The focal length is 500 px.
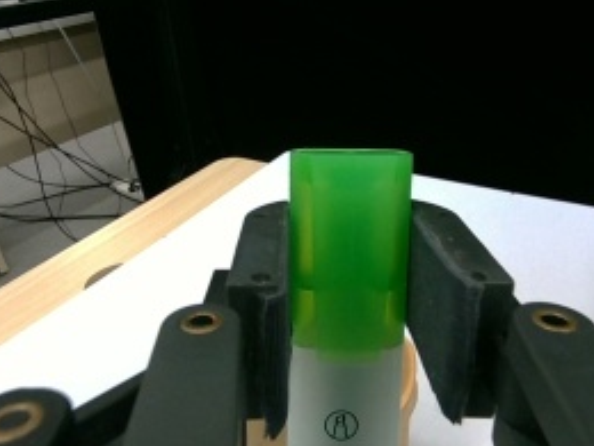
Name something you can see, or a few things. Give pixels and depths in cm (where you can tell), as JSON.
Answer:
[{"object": "cup", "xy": [407, 389]}, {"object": "white barrel", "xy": [343, 394], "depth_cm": 9.8}]

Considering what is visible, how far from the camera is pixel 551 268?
365 mm

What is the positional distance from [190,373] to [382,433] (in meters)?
0.06

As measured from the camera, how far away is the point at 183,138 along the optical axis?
133.1cm

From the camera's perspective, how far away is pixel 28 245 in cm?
177.1

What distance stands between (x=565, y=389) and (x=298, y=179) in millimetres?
55

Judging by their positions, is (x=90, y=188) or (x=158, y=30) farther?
(x=90, y=188)

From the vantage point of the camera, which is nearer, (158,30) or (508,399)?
(508,399)

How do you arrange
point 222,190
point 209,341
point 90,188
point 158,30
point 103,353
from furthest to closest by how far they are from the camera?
point 90,188 > point 158,30 > point 222,190 > point 103,353 > point 209,341

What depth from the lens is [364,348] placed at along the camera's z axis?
0.316 ft

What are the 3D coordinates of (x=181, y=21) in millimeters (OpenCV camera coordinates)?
(-279, -488, 1191)

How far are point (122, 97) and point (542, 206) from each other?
45.36 inches

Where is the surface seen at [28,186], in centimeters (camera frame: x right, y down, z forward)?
(-116.6, -16.0, 216.5)

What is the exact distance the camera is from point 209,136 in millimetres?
1340

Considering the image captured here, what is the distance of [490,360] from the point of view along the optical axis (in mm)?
77

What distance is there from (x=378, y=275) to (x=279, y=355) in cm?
2.8

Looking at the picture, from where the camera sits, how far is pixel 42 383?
31.2 centimetres

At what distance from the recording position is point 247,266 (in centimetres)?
8.0
